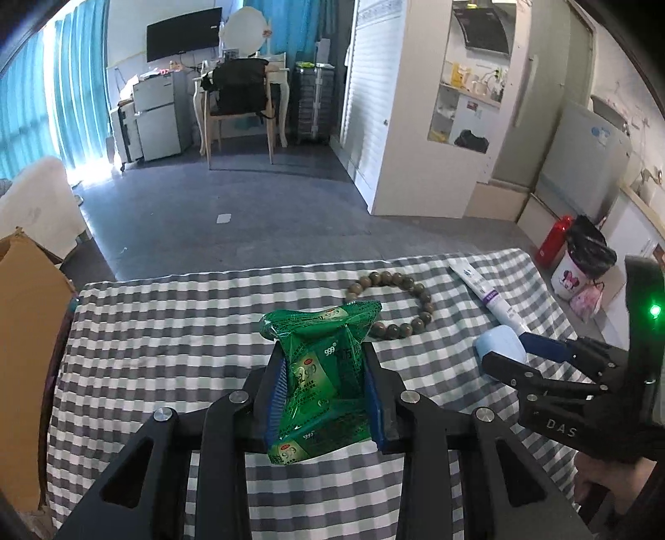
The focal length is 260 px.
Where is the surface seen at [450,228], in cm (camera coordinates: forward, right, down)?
(126.8, 71.5, -31.4)

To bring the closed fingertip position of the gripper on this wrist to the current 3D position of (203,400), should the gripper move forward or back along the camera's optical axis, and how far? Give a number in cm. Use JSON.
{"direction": "forward", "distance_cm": 2.5}

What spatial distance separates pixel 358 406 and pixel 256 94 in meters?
1.683

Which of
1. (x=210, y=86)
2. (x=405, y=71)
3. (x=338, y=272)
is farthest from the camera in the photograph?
(x=210, y=86)

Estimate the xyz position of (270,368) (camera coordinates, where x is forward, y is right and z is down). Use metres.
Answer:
(0.095, -0.020, 0.033)

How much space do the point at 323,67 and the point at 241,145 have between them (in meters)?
0.971

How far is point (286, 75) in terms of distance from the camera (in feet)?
4.743

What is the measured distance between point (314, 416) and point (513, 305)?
25.5 cm

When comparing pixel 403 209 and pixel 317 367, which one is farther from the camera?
pixel 403 209

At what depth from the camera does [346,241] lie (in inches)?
43.46

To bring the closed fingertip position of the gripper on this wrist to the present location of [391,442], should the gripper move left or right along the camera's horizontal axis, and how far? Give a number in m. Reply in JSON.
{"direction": "right", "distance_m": 0.021}

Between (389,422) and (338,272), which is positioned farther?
(338,272)

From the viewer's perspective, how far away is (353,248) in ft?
3.521

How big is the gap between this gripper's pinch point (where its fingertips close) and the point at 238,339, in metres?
0.090

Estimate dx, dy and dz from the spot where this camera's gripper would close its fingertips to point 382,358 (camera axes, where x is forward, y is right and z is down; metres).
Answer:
(0.060, 0.047, 0.023)

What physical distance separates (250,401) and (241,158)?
2.007 meters

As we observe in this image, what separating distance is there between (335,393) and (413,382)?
101mm

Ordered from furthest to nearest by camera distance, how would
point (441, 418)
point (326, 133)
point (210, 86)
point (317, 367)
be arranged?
point (326, 133) → point (210, 86) → point (317, 367) → point (441, 418)

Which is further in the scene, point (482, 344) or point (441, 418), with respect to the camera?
point (482, 344)

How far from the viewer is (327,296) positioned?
22.3cm

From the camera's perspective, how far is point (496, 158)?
1.071m

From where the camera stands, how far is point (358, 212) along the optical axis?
1.269 meters

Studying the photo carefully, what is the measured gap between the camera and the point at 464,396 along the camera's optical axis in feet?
0.547

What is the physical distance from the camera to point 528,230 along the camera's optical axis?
4.437 ft

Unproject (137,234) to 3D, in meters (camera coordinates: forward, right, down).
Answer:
(1.080, -0.972, -0.268)

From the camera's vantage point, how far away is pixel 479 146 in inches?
39.55

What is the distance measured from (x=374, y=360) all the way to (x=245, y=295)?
148 millimetres
